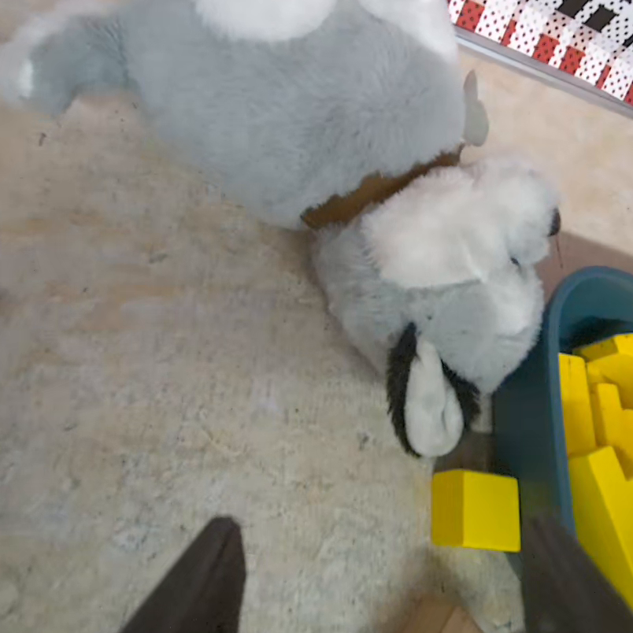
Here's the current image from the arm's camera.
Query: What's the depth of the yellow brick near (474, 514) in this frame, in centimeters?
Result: Around 23.7 cm.
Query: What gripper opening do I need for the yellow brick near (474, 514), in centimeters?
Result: Approximately 4.0 cm.
